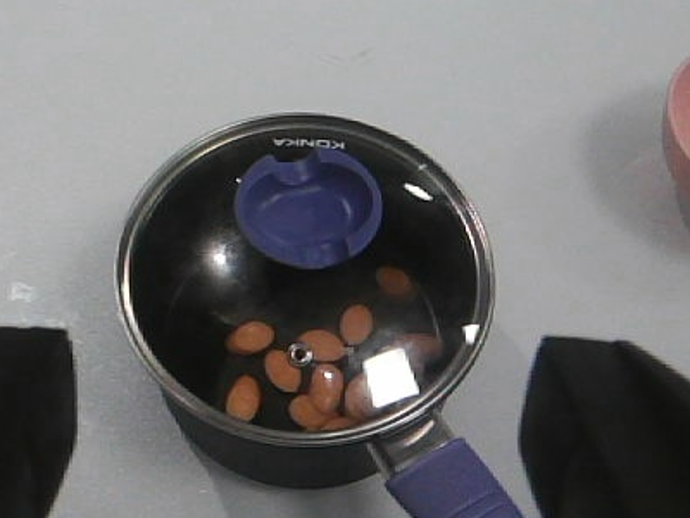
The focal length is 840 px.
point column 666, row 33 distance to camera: 59.4 cm
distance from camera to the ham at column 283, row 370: 41.3 cm
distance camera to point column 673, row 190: 52.5 cm
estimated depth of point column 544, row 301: 48.1 cm
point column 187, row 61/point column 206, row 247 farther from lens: point column 187, row 61
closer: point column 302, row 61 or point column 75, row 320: point column 75, row 320
